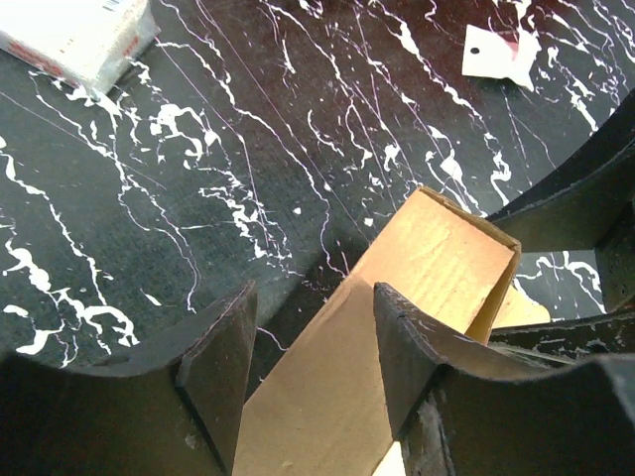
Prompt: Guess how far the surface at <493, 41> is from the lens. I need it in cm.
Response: 31.9

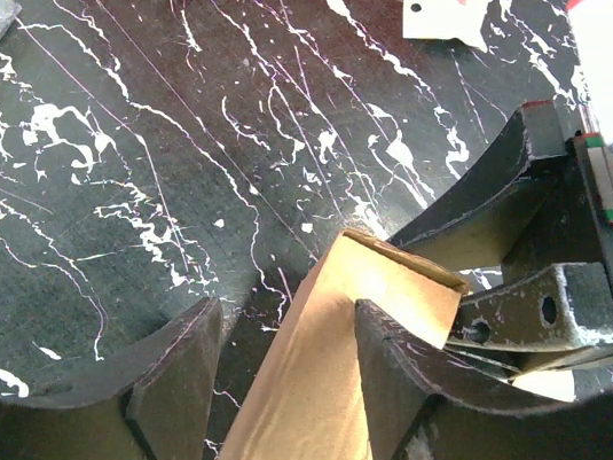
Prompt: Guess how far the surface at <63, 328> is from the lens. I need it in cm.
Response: 20.4

